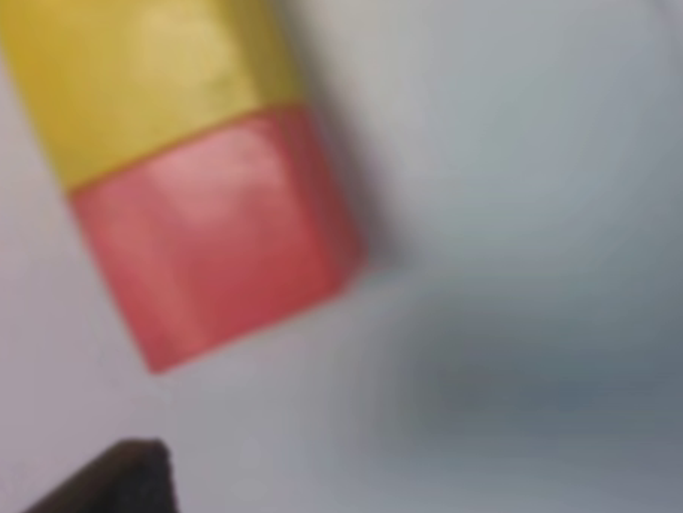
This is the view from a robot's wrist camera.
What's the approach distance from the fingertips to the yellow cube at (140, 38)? 0.064 m
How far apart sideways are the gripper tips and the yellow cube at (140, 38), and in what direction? left: 0.057 m
